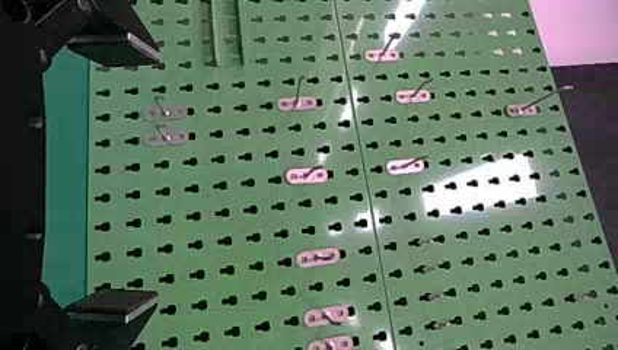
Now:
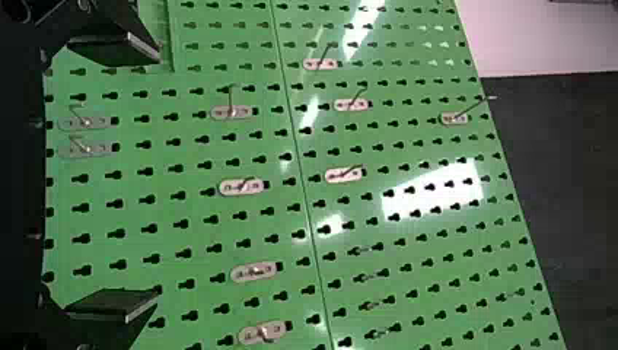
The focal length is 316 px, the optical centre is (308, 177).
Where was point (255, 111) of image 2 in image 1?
[319, 102]
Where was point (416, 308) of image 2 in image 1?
[477, 302]
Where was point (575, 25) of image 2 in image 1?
out of view
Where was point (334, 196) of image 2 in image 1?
[396, 187]
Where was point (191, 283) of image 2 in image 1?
[260, 265]
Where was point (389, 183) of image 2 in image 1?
[452, 175]
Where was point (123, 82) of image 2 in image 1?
[197, 75]
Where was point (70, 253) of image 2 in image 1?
[154, 232]
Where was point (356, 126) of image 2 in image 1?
[417, 117]
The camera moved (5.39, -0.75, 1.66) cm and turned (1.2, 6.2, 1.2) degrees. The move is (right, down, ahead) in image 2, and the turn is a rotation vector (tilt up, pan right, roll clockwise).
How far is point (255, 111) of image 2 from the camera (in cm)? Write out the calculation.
In image 1: (319, 102)
Lens distortion: small
Corrected for the turn = (319, 102) rotated by (-1.2, -6.2, -1.2) degrees = (283, 109)
Parallax in x = 283 - 255 = 28 px
Pixels from centre = 283 - 308 = -25 px
Depth = (focal length · move right - pixels from centre · move ahead) / parallax = (316 · 5.39 - (-25) · 1.66) / 28 = (1703.24 - (-41.5)) / 28 = 1744.74 / 28 = 62.3 cm
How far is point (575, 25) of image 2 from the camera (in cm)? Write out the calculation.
In image 1: out of view, so can't triangulate
Estimated depth ≈ 177.7 cm
